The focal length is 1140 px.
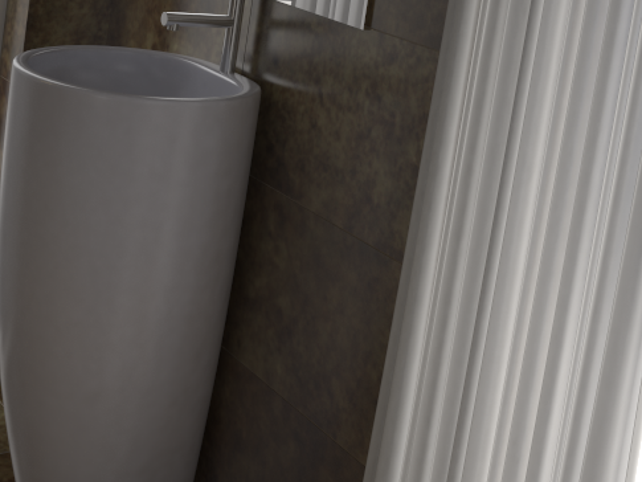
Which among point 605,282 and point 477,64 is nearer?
point 605,282

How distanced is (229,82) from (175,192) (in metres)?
0.29

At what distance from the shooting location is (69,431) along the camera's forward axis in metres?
2.20

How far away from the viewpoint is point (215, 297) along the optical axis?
2.22m

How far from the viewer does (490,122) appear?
5.43 feet

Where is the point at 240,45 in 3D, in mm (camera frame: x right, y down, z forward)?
(-165, -388, 2298)

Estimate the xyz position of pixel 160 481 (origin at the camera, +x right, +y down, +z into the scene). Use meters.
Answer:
(-0.30, 0.44, 2.36)

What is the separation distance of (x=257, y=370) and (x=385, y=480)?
0.47m

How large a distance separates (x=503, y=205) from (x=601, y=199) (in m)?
0.18

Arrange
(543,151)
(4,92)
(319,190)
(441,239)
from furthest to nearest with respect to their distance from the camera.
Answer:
1. (4,92)
2. (319,190)
3. (441,239)
4. (543,151)

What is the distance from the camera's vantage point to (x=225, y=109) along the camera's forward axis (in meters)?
2.04

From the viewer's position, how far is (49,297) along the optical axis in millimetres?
2099

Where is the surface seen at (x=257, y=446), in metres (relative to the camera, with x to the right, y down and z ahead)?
(-0.12, 0.38, 2.33)

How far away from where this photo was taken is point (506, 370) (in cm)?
173

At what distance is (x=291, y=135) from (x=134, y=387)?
52 centimetres

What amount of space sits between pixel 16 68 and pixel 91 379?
0.56 meters

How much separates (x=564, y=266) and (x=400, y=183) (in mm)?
414

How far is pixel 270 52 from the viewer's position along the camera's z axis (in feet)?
7.24

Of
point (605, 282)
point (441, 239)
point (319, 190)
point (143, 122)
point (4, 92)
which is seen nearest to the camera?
point (605, 282)

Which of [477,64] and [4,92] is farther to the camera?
[4,92]

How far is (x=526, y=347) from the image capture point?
164cm

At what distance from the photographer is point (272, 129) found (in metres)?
2.22

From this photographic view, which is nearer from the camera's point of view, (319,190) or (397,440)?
(397,440)
